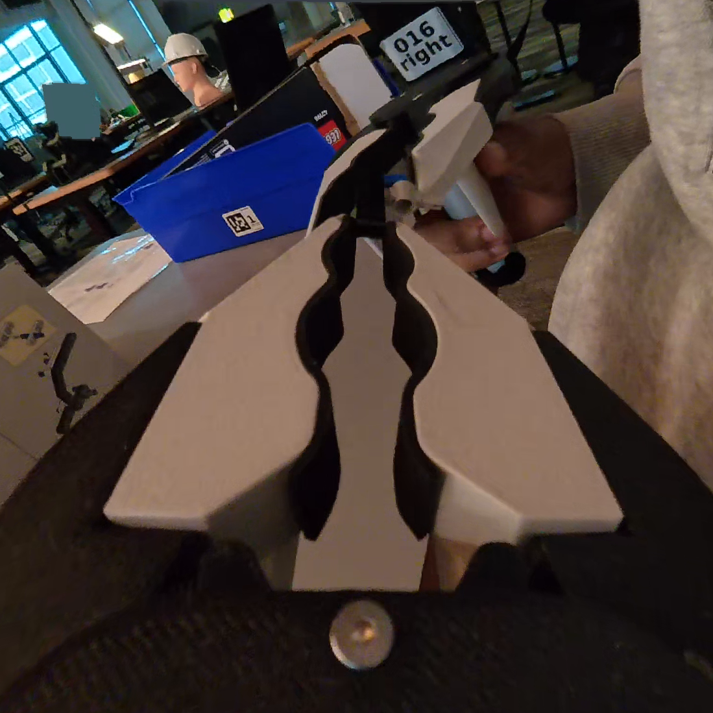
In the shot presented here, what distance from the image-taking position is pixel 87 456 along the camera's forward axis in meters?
0.076

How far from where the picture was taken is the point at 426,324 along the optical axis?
9.7 centimetres

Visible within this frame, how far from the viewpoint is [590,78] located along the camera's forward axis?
7.042ft

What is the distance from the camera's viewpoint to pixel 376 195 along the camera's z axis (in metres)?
0.181

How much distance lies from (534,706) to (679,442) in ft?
0.347

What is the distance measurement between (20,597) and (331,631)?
0.035m

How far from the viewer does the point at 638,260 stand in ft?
0.553

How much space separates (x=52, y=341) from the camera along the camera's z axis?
0.391 m

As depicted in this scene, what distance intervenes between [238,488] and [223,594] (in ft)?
0.043

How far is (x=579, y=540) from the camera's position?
0.066 meters

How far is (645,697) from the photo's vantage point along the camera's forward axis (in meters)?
0.051

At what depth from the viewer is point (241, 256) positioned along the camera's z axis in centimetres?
55.7

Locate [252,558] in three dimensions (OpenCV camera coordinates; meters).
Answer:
(-0.012, 0.022, 0.064)

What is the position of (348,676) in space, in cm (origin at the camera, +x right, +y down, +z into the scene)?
(0.0, 2.8, 5.2)

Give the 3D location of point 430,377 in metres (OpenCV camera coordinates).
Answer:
(0.012, 0.003, 0.085)
